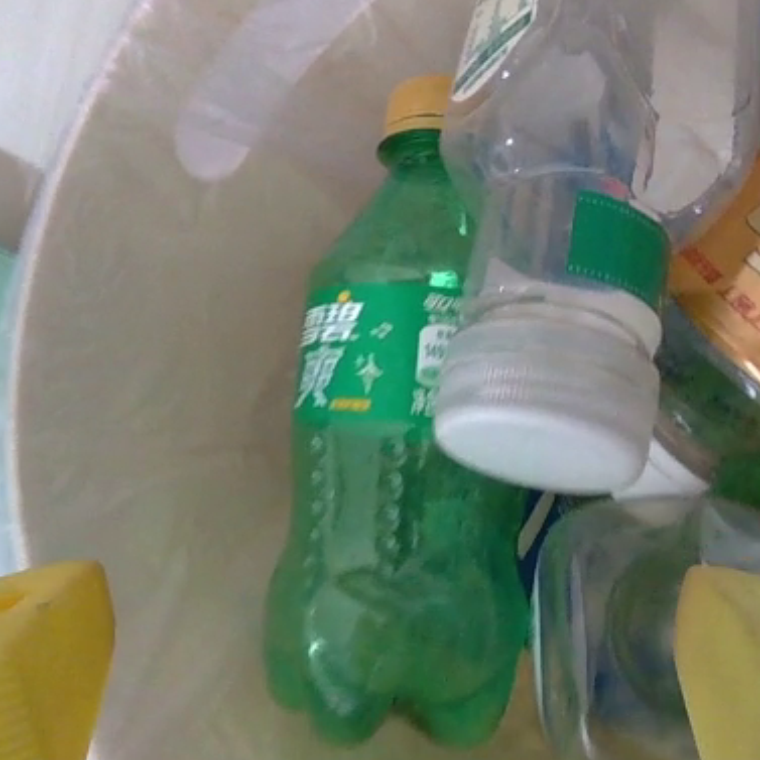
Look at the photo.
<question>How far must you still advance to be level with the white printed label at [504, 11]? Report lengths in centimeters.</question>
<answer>Approx. 11.7 cm.</answer>
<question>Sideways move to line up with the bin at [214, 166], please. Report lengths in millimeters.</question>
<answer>Left by 54 mm.</answer>
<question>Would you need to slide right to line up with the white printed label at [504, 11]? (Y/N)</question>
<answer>Y.</answer>
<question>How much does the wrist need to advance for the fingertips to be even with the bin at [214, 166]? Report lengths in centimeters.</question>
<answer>Approx. 16.6 cm.</answer>
